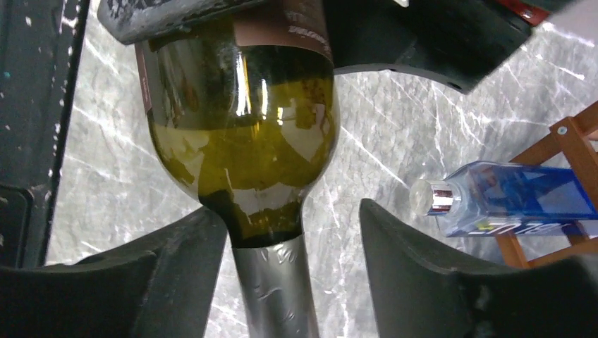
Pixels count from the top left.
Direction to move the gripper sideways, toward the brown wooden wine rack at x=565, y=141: right.
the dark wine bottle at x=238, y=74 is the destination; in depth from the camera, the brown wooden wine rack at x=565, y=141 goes closer
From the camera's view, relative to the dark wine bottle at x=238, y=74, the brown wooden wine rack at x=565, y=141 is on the right.
